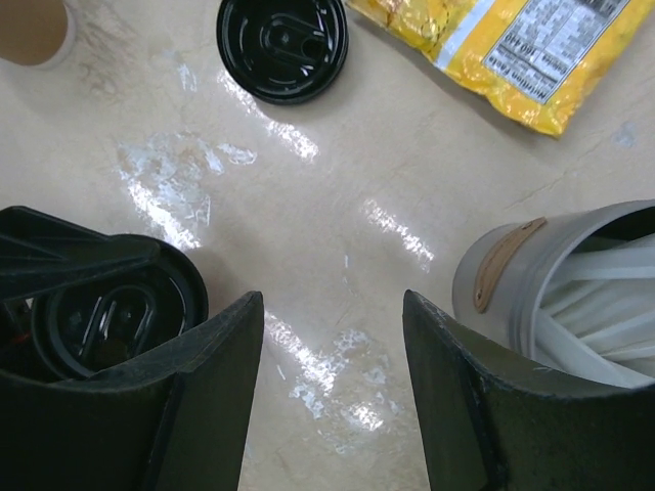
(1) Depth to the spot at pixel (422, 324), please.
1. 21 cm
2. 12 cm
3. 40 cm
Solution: 2
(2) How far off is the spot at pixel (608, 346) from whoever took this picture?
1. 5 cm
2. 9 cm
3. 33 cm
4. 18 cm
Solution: 4
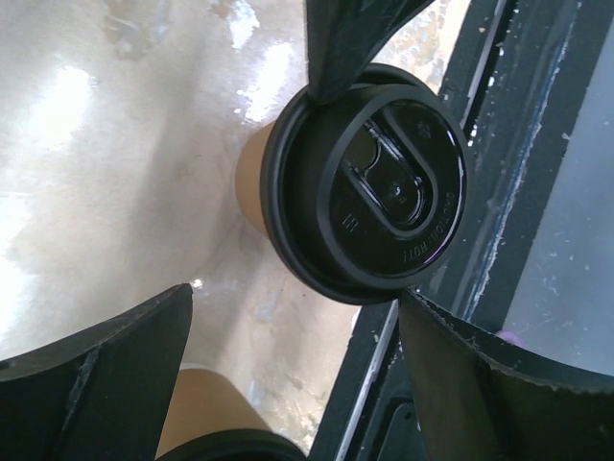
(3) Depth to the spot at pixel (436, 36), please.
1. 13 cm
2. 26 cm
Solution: 2
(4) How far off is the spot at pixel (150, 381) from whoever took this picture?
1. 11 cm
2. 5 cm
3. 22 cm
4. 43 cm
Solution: 1
